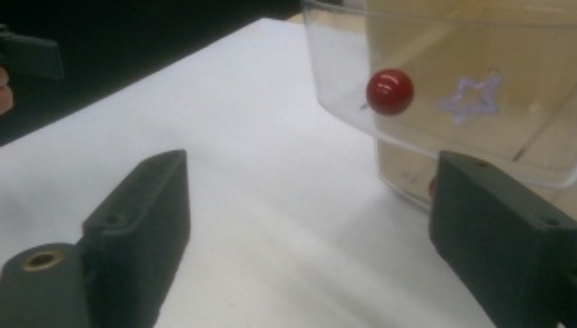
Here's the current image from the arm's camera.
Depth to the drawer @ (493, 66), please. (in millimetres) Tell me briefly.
I'd estimate 124 millimetres.
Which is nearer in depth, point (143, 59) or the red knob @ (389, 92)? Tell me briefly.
The red knob @ (389, 92) is nearer the lens.
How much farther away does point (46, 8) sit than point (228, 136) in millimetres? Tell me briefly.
400 millimetres.
